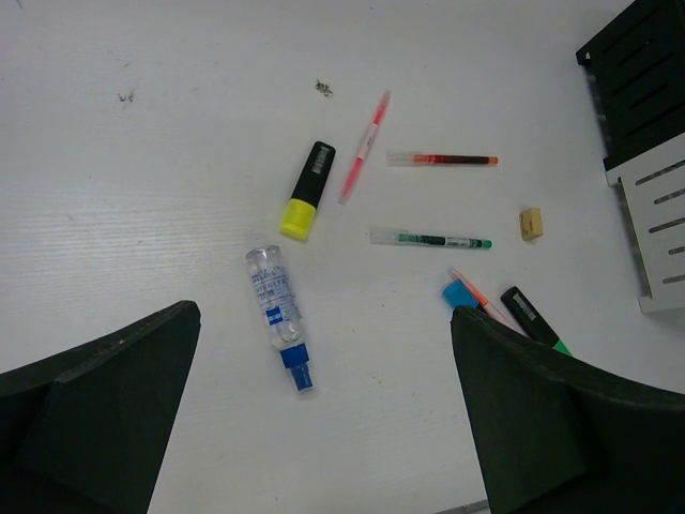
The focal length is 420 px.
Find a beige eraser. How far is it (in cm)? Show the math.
Pixel: (532, 224)
Endpoints: (529, 208), (533, 239)
Span in the image = √((533 - 529)² + (239 - 208)²) = 31 px
Physical span ≈ 3.6 cm
Depth = focal length · physical span / span in the image = 420 · 3.6 / 31 = 48.8 cm
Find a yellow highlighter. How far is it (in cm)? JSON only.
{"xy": [307, 190], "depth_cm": 40.5}
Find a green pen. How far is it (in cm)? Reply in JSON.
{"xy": [430, 239], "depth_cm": 43.9}
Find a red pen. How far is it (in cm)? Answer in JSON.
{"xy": [441, 160], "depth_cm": 47.2}
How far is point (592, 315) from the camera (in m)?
0.483
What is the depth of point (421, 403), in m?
0.399
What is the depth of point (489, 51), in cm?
54.5
